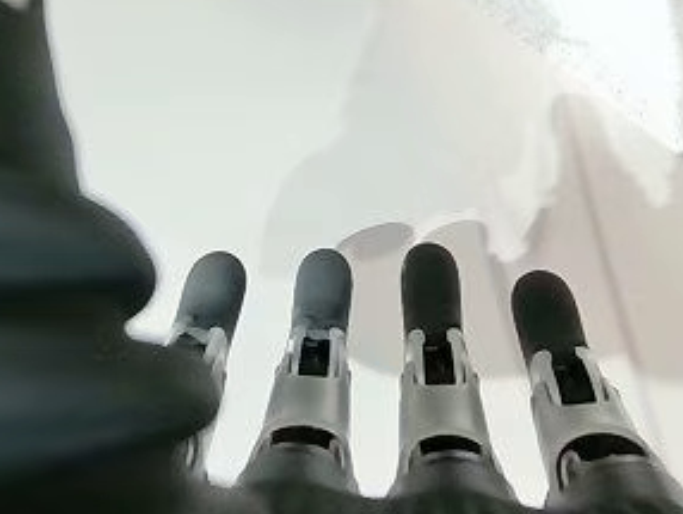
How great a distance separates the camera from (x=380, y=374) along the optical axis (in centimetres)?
18.7

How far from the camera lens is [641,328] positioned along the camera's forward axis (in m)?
0.278

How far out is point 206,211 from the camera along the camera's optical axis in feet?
0.636

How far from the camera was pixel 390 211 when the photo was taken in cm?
24.3

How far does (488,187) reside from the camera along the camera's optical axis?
0.972 ft

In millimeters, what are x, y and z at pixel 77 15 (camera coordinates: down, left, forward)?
(-77, 84, 230)

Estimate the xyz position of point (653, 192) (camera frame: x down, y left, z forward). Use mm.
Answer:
(-36, -167, 402)

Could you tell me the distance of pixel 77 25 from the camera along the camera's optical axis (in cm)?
22.5

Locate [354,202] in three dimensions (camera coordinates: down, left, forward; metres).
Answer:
(-0.018, -0.004, 0.236)

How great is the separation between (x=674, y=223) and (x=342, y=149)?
0.213m

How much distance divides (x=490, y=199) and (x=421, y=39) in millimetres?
139

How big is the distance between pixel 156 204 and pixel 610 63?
1.575ft

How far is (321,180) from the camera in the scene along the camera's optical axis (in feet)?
0.768

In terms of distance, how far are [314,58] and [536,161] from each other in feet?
0.387

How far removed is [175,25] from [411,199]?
0.105m

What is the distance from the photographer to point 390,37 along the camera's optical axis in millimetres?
367

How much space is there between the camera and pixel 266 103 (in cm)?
25.2

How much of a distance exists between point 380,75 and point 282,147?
10.5 cm
